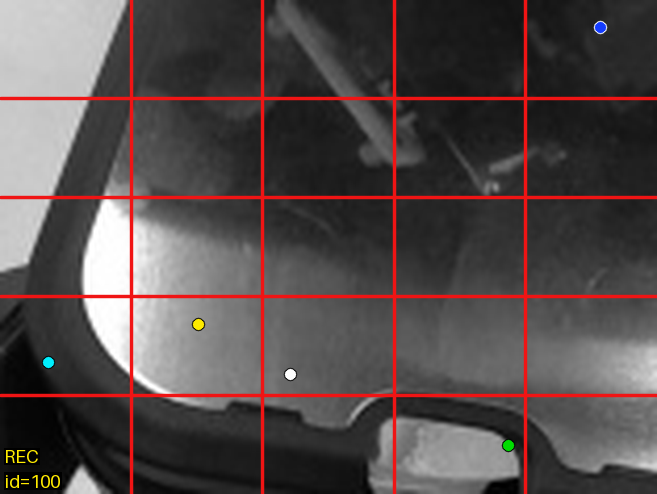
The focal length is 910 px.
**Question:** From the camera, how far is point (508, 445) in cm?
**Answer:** roughly 7.2 centimeters

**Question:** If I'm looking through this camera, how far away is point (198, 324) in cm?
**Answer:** roughly 7.5 centimeters

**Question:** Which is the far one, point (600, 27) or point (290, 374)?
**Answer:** point (600, 27)

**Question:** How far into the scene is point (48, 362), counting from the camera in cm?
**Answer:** roughly 7.4 centimeters

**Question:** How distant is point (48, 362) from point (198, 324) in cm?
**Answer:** roughly 1.3 centimeters

